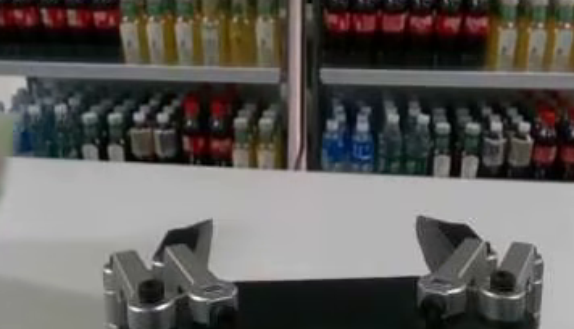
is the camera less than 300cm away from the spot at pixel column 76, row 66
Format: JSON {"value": true}
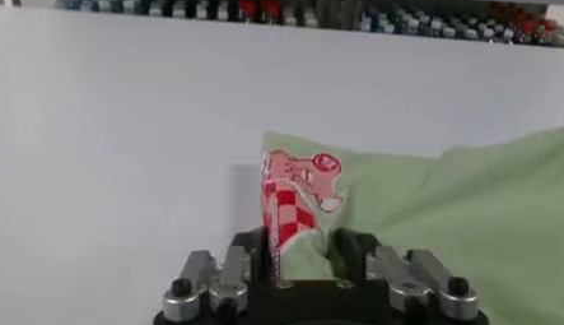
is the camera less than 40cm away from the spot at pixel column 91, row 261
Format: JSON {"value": true}
